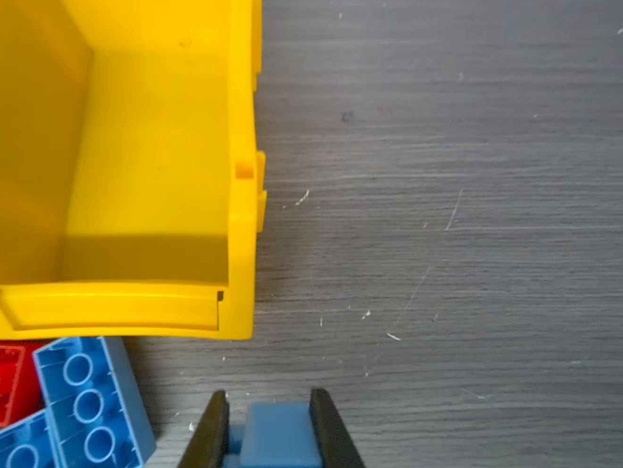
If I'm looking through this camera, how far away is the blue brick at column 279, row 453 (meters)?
0.070 meters
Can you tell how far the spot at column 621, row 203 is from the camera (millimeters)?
225 millimeters
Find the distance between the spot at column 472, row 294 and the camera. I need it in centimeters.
19.7 centimeters
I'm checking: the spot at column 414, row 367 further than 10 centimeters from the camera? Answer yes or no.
yes
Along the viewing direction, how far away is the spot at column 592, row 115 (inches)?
9.4 inches
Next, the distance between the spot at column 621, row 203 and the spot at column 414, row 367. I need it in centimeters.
16.7 centimeters
